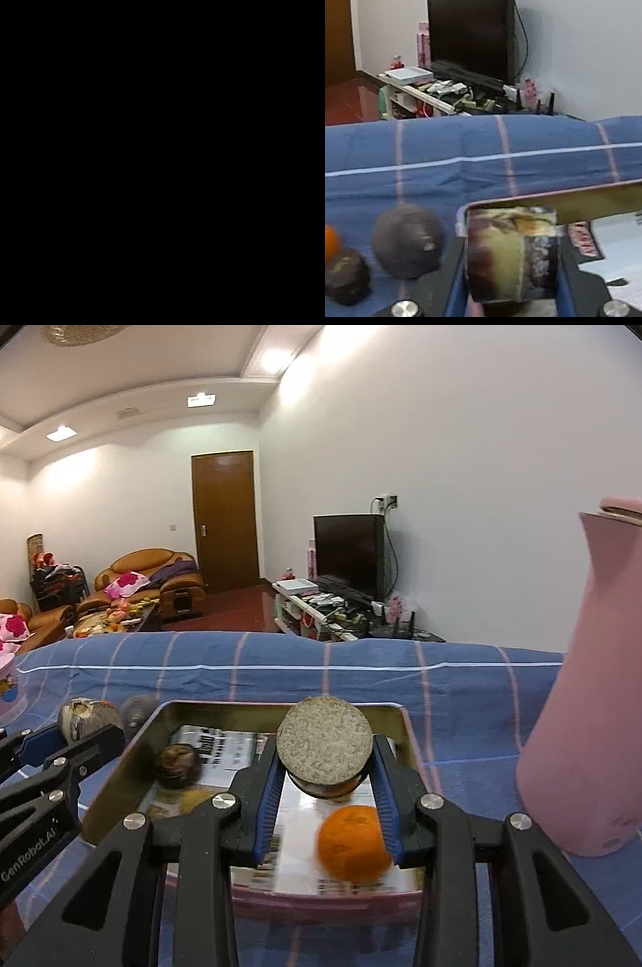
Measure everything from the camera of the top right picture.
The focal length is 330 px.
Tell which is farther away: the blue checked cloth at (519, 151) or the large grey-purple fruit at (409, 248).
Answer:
blue checked cloth
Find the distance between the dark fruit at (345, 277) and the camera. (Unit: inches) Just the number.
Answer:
7.3
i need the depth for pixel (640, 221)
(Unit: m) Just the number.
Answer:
0.245
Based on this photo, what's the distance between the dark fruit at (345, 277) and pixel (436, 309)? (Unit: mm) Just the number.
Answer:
134
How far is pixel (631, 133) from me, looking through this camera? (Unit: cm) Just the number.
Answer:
28.7
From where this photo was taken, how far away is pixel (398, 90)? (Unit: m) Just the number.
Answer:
2.152
